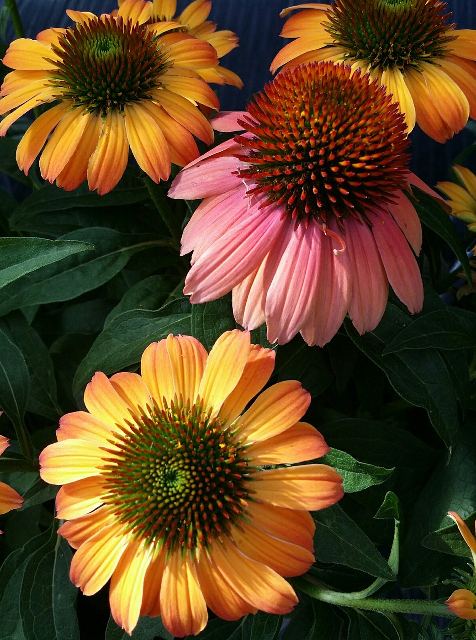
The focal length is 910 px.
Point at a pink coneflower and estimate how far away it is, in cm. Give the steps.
Pixel: (307, 208)
Edges: (280, 343), (334, 64)
Size in the image = √((334 - 280)² + (343 - 64)²) = 284 px
True size ≈ 8.0 cm
Distance from the camera = focal length · true size / size in the image = 910 · 8.0 / 284 = 25.6 cm
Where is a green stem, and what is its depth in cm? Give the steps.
Pixel: (372, 601)
Edges: (292, 583), (454, 616)
Size in the image = √((454 - 292)² + (616 - 583)²) = 165 px
True size ≈ 4.6 cm
Distance from the camera = focal length · true size / size in the image = 910 · 4.6 / 165 = 25.4 cm
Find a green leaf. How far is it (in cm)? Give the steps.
Pixel: (413, 373)
Edges: (348, 320), (458, 433)
Size in the image = √((458 - 348)² + (433 - 320)²) = 158 px
True size ≈ 4.8 cm
Distance from the camera = focal length · true size / size in the image = 910 · 4.8 / 158 = 27.6 cm
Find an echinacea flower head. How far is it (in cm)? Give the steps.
Pixel: (191, 484)
Edges: (163, 622), (227, 333)
Size in the image = √((227 - 163)² + (622 - 333)²) = 296 px
True size ≈ 8.0 cm
Distance from the camera = focal length · true size / size in the image = 910 · 8.0 / 296 = 24.6 cm
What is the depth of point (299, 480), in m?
0.239
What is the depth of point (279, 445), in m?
0.246
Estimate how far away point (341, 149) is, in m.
0.256
